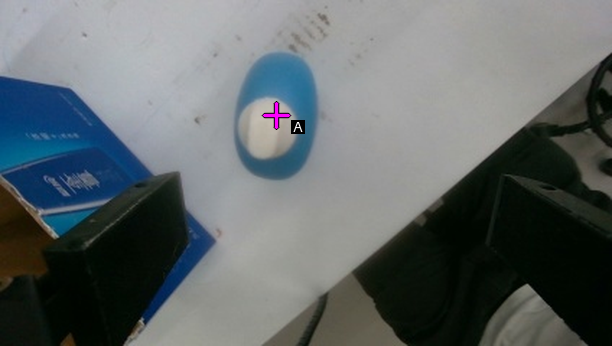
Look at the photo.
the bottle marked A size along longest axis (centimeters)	8
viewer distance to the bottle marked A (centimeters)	17
